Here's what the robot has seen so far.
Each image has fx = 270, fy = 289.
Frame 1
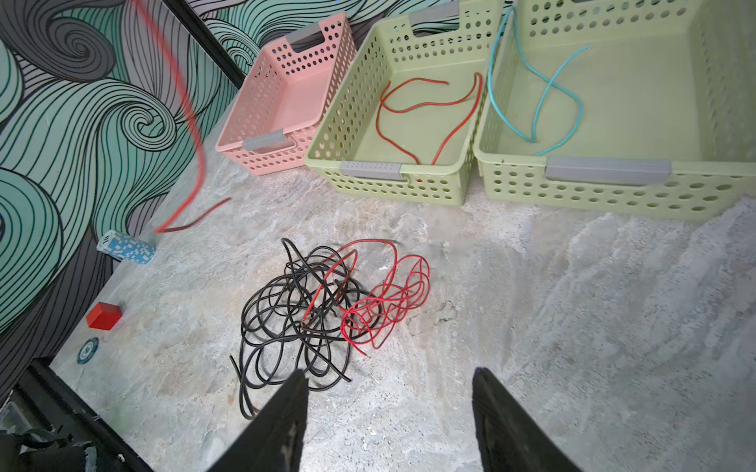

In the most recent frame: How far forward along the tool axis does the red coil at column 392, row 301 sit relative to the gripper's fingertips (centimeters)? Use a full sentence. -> Depth-wise, along the approach, the red coil at column 392, row 301 lies in front of the fingers by 18 centimeters.
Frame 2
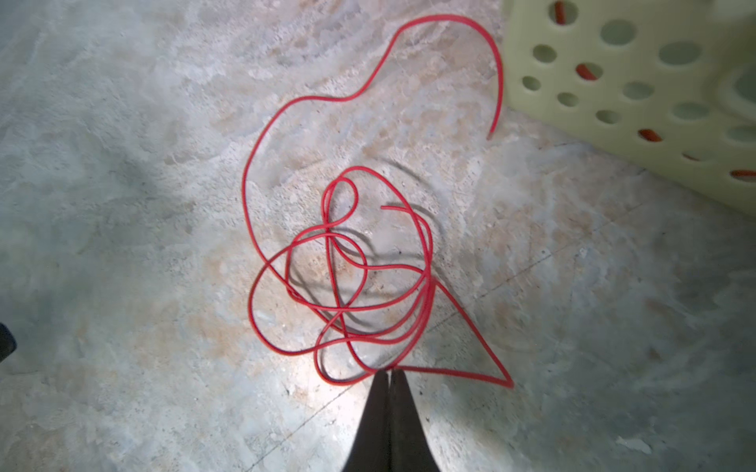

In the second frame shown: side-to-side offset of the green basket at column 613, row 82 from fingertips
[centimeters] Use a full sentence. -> The horizontal offset in the image from the tool tip to the green basket at column 613, row 82 is 7 centimeters to the right.
